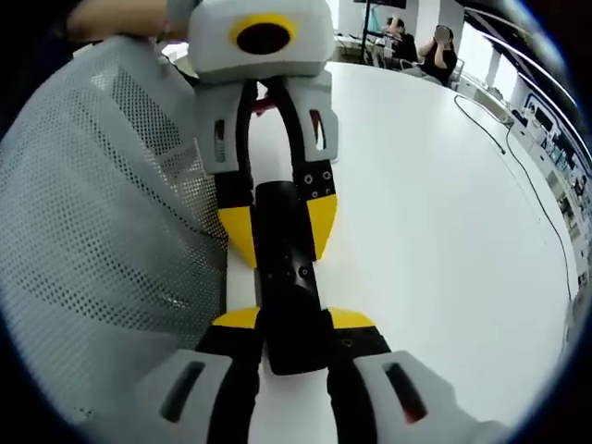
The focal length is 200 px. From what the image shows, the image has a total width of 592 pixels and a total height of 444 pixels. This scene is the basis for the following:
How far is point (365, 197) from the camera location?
0.18 metres

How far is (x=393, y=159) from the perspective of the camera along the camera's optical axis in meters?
0.21

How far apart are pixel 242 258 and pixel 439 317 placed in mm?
173

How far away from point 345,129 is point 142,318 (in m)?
0.33

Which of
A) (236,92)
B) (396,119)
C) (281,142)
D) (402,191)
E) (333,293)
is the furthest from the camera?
(396,119)

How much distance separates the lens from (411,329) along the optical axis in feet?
0.37

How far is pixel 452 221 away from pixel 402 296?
110mm

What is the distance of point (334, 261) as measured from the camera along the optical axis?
147 mm

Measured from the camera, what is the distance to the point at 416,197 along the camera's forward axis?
178 mm

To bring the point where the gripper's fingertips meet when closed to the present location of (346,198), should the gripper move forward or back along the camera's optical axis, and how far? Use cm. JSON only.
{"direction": "forward", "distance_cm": 5.1}

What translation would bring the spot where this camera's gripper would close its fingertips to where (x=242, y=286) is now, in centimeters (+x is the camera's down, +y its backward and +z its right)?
(-0.7, -1.1, -5.0)

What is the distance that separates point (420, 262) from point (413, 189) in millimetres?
86

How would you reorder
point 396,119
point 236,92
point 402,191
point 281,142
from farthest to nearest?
point 396,119
point 281,142
point 402,191
point 236,92

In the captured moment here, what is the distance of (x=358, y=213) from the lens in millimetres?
169

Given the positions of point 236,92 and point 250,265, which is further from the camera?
point 250,265

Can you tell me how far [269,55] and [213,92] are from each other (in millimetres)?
45

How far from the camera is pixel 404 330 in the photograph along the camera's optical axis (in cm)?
11.3

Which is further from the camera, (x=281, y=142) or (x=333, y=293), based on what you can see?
(x=281, y=142)

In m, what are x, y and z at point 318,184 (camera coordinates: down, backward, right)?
(-0.023, -0.119, 0.015)

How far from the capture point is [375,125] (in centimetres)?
25.2

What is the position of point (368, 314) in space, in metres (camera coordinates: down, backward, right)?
(0.068, -0.123, 0.054)

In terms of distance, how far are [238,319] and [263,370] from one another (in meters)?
0.06

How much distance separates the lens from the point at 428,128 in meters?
0.26

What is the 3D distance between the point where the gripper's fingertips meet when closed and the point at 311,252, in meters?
0.03

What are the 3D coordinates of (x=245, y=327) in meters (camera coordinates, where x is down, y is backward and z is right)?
(0.050, -0.080, -0.023)

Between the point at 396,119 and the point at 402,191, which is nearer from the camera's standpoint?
the point at 402,191

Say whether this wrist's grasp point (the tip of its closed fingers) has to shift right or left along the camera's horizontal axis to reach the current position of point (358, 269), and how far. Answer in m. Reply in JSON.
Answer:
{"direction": "right", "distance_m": 0.038}
